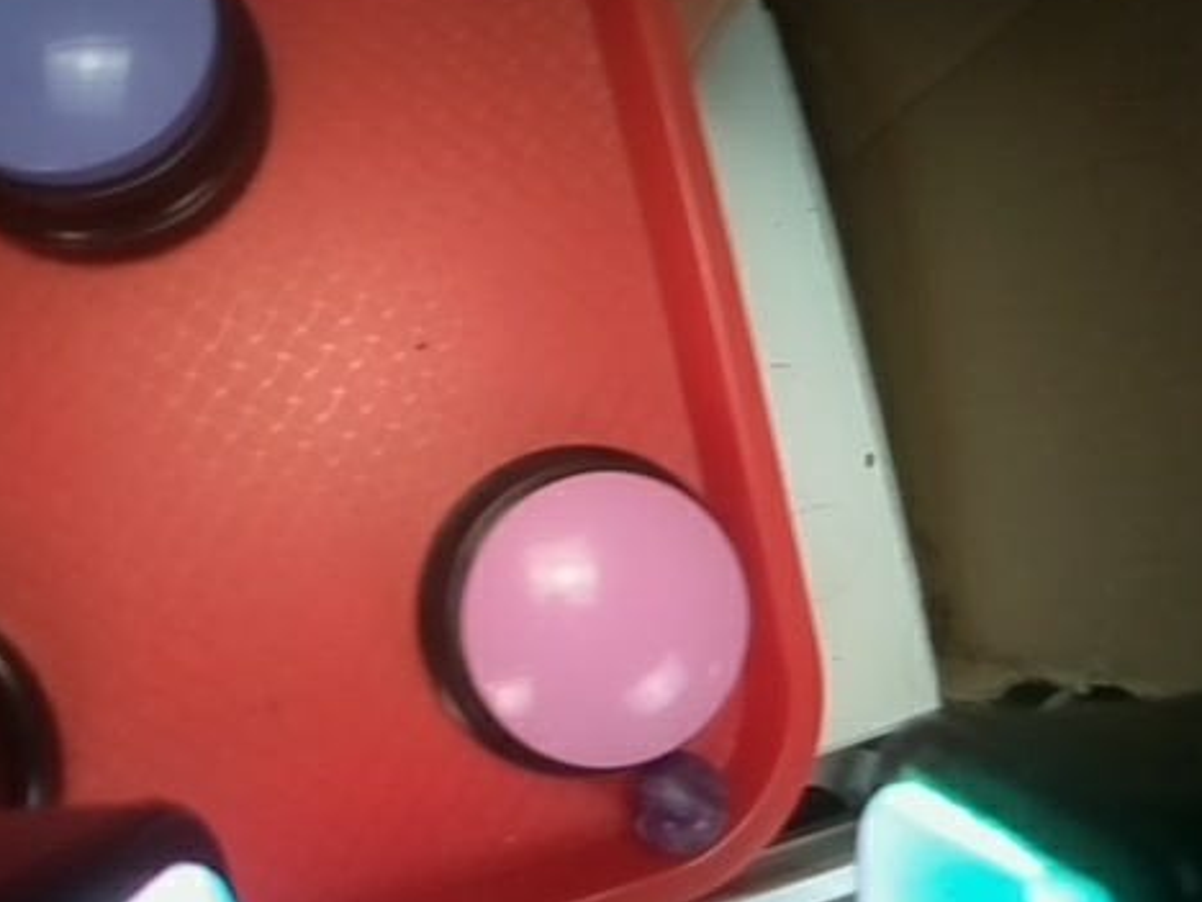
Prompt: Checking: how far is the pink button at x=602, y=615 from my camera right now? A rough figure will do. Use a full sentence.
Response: From where the picture was taken, the pink button at x=602, y=615 is about 20 cm away.

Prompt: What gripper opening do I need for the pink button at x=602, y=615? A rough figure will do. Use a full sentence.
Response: For the pink button at x=602, y=615, the width is 7 cm.

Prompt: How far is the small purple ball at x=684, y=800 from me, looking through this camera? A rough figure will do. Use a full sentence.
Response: The depth of the small purple ball at x=684, y=800 is 22 cm.

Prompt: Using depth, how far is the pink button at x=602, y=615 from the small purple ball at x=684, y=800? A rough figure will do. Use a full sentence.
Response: distance from the pink button at x=602, y=615 to the small purple ball at x=684, y=800 is roughly 6 cm

